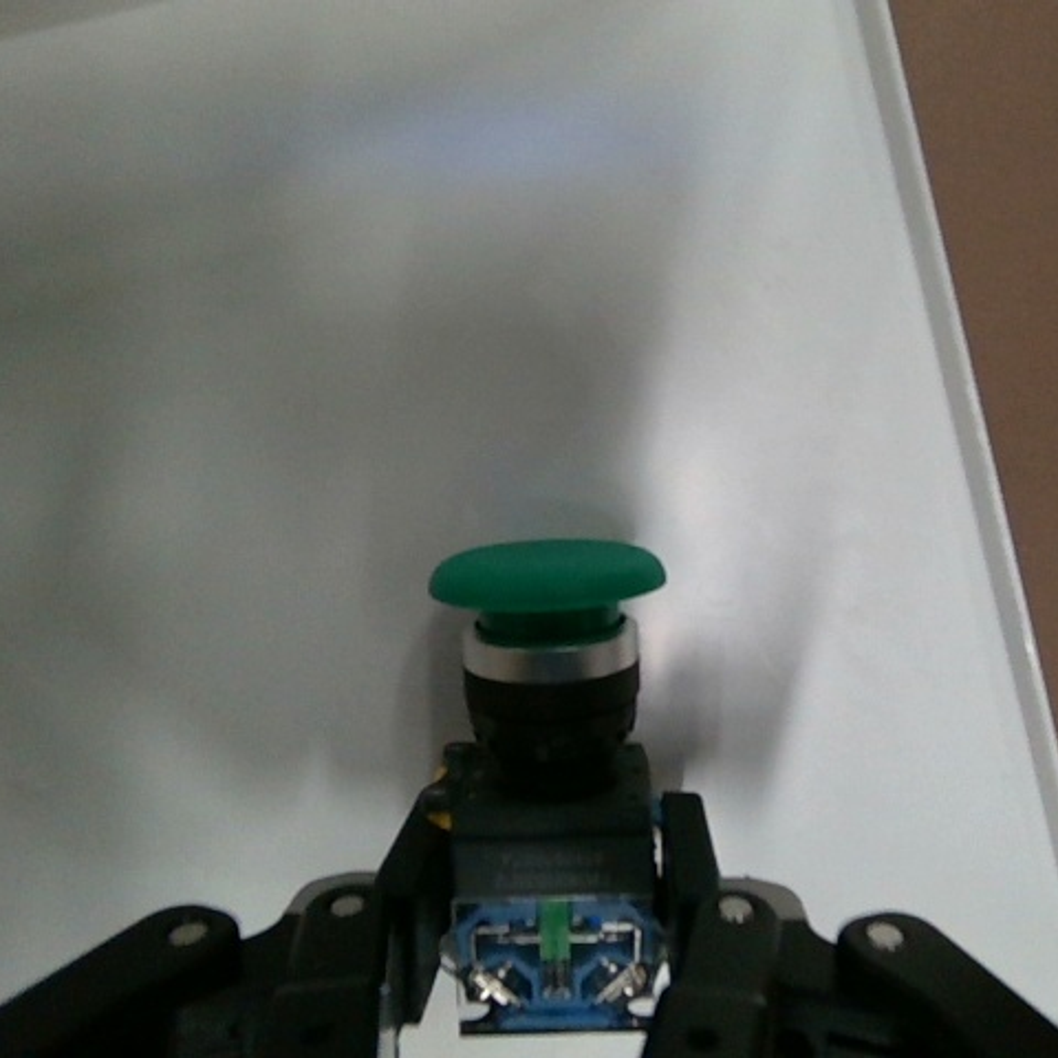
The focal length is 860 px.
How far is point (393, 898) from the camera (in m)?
0.122
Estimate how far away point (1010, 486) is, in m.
0.216
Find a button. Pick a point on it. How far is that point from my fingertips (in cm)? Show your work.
Where the fingertips would meet: pixel (566, 843), depth ≈ 16.4 cm
Button: pixel (547, 576), depth ≈ 13.6 cm
Forward = object depth − fingertip depth = 13.6 − 16.4 = -2.8 cm
Right of the fingertips ≈ -0.1 cm
Down from the fingertips ≈ -5.3 cm
Straight-line distance = √(forward² + right² + down²) = √((-2.8)² + (-0.1)² + (-5.3)²) = 6.0 cm
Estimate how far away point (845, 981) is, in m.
0.106
